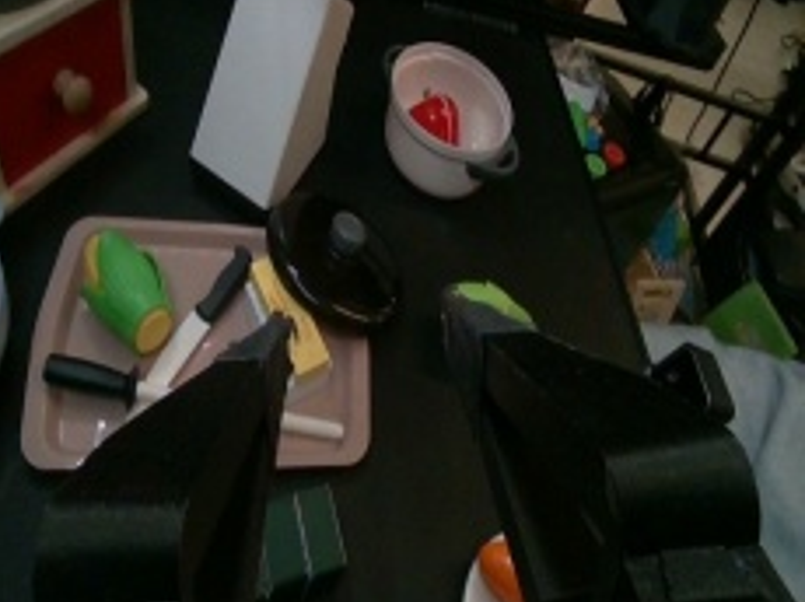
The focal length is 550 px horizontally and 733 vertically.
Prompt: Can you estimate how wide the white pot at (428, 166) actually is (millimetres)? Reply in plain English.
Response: The breadth of the white pot at (428, 166) is about 112mm.

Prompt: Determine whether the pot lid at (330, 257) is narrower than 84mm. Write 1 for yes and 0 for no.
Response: 1

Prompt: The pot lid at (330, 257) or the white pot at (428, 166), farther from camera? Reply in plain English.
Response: Looking at the pot lid at (330, 257) and the white pot at (428, 166), the one further back is the white pot.

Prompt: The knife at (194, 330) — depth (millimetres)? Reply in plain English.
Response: The knife at (194, 330) is at a depth of 355mm.

